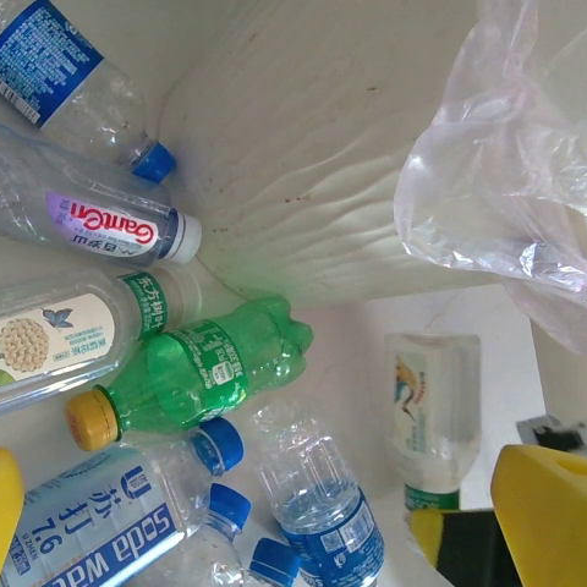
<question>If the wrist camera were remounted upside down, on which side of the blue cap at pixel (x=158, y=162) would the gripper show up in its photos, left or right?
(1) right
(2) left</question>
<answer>2</answer>
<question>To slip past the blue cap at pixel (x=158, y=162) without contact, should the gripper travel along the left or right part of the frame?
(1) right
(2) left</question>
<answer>1</answer>
